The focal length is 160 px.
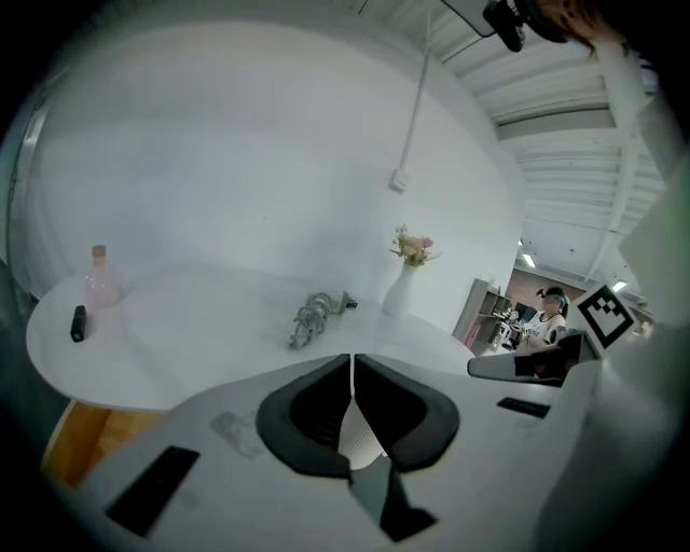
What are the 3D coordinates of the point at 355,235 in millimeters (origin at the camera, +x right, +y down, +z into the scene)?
(29, -177, 709)

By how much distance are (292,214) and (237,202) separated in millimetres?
218

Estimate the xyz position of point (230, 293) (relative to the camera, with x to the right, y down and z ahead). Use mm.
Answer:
(-310, 48, 370)

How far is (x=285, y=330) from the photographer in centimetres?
31.2

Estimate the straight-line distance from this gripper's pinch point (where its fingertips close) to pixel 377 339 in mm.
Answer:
313

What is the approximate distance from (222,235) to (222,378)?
0.563 meters

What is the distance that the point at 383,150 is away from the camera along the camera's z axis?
0.643 meters

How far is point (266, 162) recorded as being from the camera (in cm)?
50.9

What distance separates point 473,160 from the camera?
853 mm

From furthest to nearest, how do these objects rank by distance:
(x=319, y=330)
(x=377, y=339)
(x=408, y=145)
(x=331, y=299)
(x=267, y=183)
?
(x=408, y=145), (x=267, y=183), (x=331, y=299), (x=377, y=339), (x=319, y=330)

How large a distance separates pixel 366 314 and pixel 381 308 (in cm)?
12.2

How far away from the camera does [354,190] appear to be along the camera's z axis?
65.4 cm

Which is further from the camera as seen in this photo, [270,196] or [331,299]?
[270,196]

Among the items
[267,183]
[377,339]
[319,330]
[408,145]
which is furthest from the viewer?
[408,145]

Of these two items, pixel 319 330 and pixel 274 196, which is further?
pixel 274 196

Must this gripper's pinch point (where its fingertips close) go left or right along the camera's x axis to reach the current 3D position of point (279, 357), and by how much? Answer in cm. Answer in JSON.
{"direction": "left", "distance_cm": 12.0}

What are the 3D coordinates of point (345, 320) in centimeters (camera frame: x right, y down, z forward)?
(-0.9, 12.7, 44.4)

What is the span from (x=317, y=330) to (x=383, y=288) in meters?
0.552

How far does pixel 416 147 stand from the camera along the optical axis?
690mm

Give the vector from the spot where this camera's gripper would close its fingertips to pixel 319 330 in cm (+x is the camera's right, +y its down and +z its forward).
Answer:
(-7.3, 7.1, 24.3)

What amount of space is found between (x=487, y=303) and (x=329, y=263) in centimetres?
143.4

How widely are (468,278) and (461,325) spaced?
0.390m

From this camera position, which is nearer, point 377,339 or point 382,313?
point 377,339

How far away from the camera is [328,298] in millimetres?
431

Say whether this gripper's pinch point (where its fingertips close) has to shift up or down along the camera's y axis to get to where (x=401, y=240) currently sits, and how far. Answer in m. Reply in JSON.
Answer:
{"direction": "up", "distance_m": 0.181}

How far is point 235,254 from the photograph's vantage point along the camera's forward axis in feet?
1.828

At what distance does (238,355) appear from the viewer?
0.206 m
